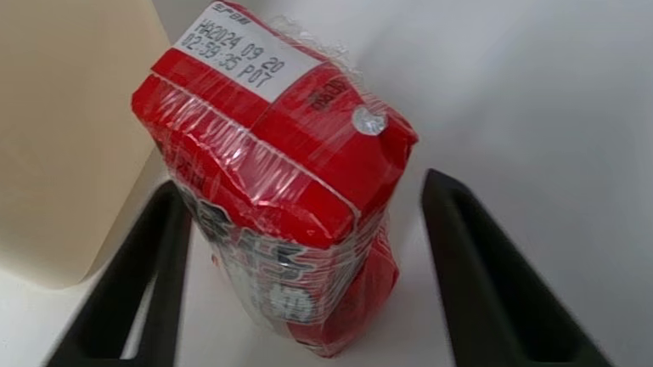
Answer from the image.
**If I'm looking through this camera, how far away is the surface at <11, 289>?**
About 162 mm

**For my depth test, please say which of the surface at <499, 28> and the surface at <250, 360> is the farther object.**
The surface at <499, 28>

**From the camera, how far is the surface at <230, 345>?**
About 155 mm

**Does the surface at <57, 302> appear closer to the camera than the surface at <643, 106> in this picture? Return a boolean.**
True

**Find the distance between the surface at <499, 28> and the surface at <250, 360>.**
About 137 mm

**Report the depth value at the surface at <525, 208>.**
About 173 mm

**I'm wondering how far the surface at <57, 302> is from the surface at <11, 289>.**
About 18 mm

